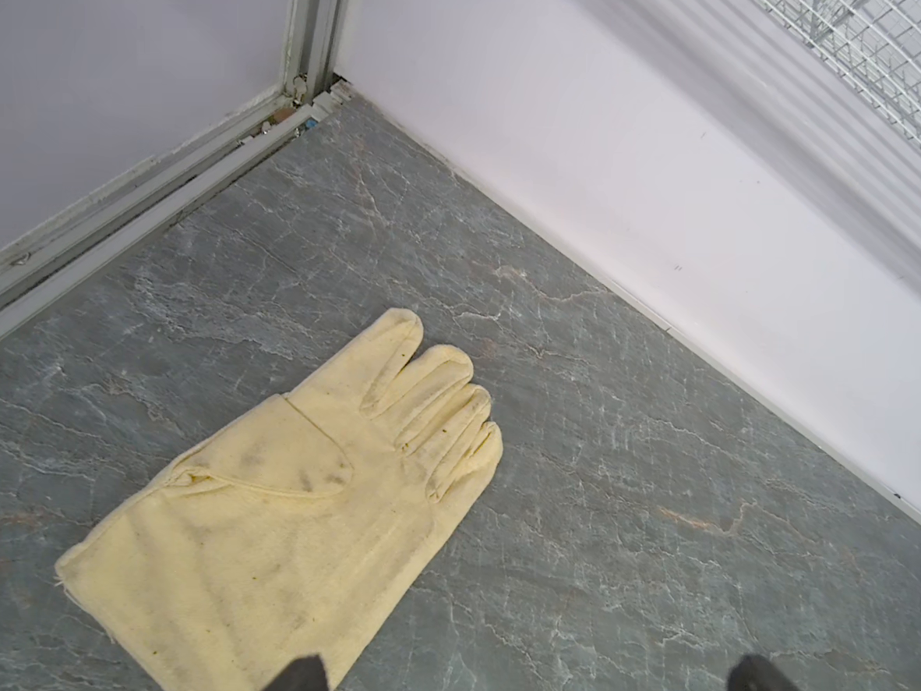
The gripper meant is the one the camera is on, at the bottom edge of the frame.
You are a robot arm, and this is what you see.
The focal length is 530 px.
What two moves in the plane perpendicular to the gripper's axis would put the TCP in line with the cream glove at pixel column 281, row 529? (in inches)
Left by 5.1 inches / down by 4.2 inches.
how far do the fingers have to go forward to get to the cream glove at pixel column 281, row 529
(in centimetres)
About 16.3 centimetres.
